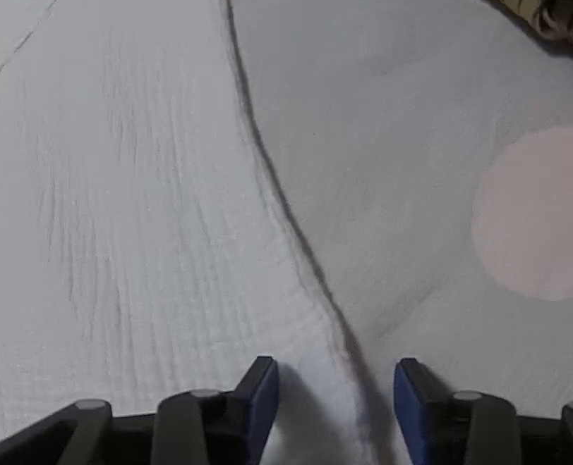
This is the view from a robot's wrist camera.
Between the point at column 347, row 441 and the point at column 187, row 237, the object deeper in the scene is the point at column 187, row 237.
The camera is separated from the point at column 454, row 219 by 7.2 inches.
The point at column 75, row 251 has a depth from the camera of 8.6 inches.
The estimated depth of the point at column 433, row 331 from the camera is 6.6 inches.
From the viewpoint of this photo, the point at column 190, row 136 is 9.2 inches away.
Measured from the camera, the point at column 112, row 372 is 7.3 inches away.
